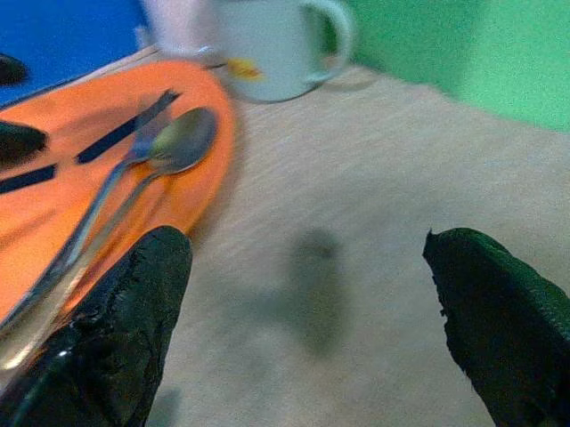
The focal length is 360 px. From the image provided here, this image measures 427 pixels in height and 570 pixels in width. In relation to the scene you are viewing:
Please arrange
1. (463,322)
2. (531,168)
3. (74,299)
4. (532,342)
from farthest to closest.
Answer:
(531,168), (74,299), (463,322), (532,342)

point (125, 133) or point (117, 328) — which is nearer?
point (117, 328)

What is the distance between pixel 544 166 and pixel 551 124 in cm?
3.2

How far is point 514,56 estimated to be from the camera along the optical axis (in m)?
0.209

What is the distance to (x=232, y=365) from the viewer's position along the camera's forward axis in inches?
6.02

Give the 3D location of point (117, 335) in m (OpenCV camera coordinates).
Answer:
(-0.030, 0.022, 0.063)

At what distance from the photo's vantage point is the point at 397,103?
10.09 inches

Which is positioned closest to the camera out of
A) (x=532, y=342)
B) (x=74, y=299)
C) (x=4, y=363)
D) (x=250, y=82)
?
(x=532, y=342)

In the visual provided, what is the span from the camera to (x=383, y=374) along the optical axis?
0.466 feet

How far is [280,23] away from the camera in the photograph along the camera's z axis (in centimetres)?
22.9

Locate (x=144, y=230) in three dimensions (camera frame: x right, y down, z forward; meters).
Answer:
(-0.077, 0.012, 0.197)

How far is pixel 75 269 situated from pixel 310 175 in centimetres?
13.6

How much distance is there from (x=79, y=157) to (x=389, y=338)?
238mm

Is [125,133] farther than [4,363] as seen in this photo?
Yes

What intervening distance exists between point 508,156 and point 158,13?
0.290 meters

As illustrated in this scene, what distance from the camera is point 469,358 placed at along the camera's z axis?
0.082m

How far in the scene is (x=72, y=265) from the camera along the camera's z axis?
0.175 meters

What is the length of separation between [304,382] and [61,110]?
0.288 metres

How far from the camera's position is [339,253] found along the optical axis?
18.2 centimetres

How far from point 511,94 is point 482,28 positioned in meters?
0.044

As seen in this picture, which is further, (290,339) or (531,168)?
(531,168)

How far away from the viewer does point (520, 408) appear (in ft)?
0.215

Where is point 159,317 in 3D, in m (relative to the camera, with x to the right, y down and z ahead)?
(-0.027, 0.023, 0.077)
